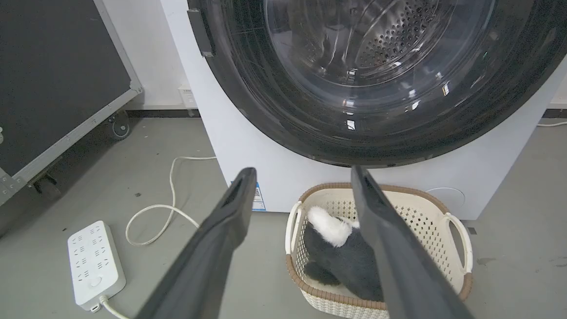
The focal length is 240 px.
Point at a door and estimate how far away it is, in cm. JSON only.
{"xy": [273, 103], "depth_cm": 37.8}
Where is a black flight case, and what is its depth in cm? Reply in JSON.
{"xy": [48, 87], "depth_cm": 68.0}
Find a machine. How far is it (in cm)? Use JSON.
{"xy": [233, 151], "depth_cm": 49.4}
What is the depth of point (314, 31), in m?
0.363
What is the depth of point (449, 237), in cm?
42.1
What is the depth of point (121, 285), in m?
0.519
